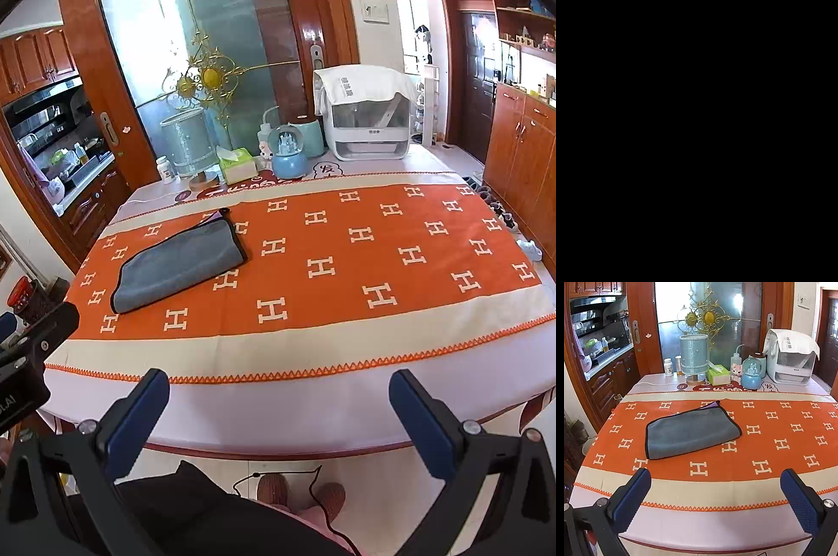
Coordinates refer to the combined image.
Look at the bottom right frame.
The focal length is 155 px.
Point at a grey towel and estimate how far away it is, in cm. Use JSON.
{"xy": [690, 431], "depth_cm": 49.1}
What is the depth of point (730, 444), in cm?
47.0
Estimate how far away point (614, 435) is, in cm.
49.5
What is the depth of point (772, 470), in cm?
39.4
